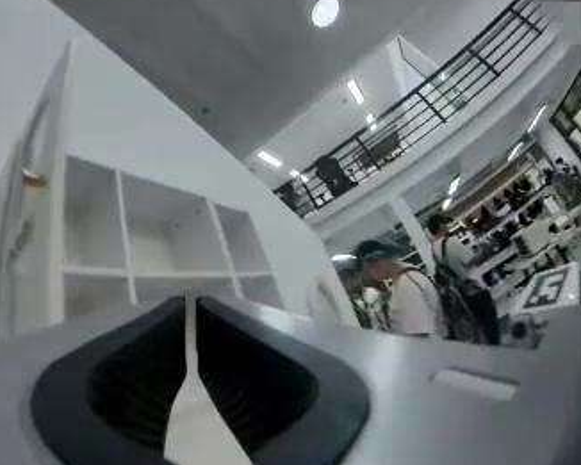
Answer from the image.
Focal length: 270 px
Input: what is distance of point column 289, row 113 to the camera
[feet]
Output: 20.0
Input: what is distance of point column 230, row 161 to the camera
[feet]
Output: 7.1
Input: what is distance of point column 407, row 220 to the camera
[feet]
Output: 14.9
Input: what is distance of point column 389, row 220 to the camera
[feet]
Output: 18.4
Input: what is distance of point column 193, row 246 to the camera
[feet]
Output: 3.3
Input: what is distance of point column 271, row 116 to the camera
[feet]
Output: 20.1
